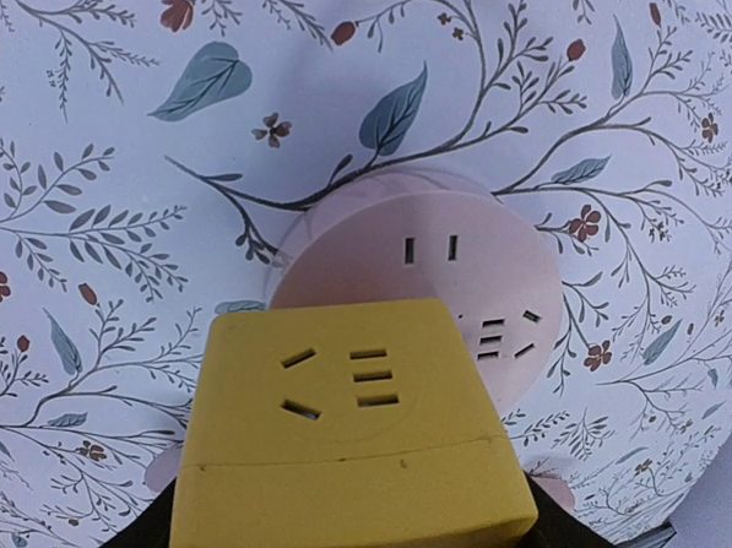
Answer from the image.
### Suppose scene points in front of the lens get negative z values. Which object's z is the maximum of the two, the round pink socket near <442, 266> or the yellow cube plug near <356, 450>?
the yellow cube plug

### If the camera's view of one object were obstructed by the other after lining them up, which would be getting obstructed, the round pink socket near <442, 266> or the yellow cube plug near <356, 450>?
the round pink socket

